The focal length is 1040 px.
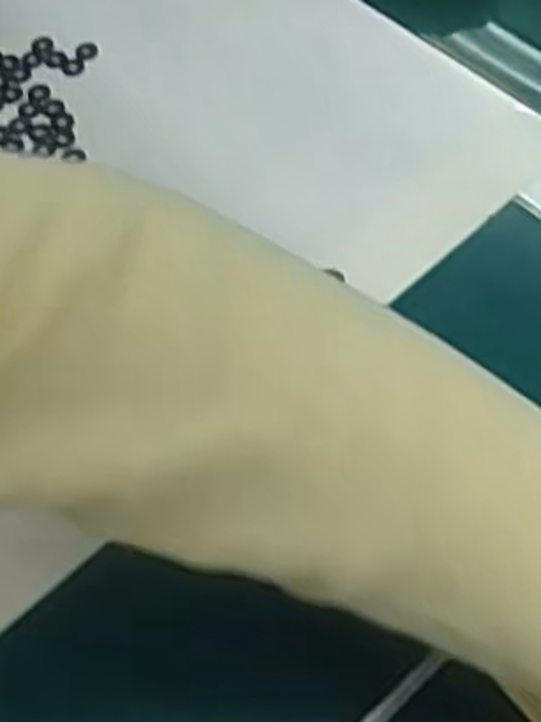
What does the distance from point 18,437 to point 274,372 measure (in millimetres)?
62

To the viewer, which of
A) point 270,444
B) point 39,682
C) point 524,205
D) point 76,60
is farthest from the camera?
point 76,60

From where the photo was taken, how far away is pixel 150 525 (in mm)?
252

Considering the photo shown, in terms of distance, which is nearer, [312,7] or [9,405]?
[9,405]

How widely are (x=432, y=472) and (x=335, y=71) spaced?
26.3 centimetres

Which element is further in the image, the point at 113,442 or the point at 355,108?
the point at 355,108

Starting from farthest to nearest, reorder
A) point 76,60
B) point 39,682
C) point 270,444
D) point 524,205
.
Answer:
1. point 76,60
2. point 524,205
3. point 39,682
4. point 270,444

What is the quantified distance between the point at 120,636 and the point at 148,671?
0.014m

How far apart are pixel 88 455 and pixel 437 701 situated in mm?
144

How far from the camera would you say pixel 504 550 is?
23.7cm

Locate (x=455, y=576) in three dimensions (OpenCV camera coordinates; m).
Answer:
(0.040, 0.047, 0.240)

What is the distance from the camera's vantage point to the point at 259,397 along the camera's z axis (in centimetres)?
23.9

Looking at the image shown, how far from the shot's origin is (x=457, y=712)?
0.325 m

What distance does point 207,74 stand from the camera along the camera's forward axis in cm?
46.1

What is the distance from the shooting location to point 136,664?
13.24 inches

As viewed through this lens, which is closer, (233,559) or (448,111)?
(233,559)

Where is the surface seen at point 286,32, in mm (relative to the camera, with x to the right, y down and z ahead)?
(7, -150, 461)

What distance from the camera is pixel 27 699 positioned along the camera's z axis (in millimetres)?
334

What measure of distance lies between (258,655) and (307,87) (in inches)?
9.59

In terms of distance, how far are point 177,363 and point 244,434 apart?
0.073 ft

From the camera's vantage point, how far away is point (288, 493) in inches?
9.52

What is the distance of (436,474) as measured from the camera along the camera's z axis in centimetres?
23.7

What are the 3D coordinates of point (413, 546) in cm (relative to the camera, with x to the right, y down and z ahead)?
(3.1, 4.1, 24.0)
